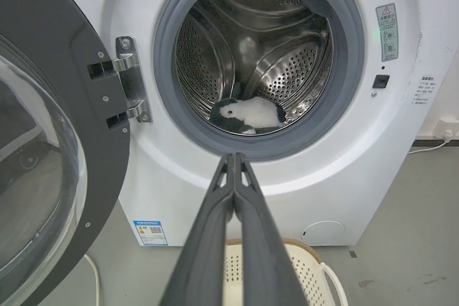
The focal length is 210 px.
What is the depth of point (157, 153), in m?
0.422
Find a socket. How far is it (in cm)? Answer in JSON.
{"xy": [447, 123], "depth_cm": 94.4}
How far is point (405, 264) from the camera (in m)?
0.560
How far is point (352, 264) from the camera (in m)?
0.569
